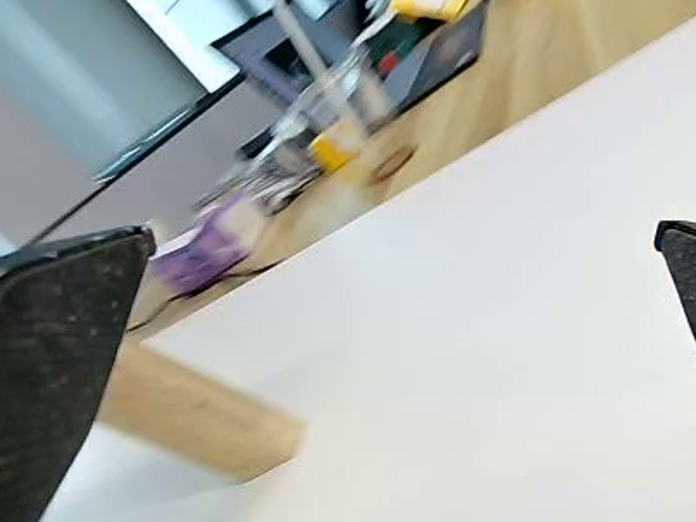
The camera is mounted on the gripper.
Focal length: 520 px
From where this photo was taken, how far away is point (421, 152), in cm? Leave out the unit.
62.0
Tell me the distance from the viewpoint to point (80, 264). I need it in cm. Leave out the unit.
8.1
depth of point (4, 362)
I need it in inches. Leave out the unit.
2.6
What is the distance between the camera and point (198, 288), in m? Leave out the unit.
0.771
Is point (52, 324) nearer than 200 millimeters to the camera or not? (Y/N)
Y
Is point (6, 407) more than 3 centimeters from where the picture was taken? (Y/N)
Y
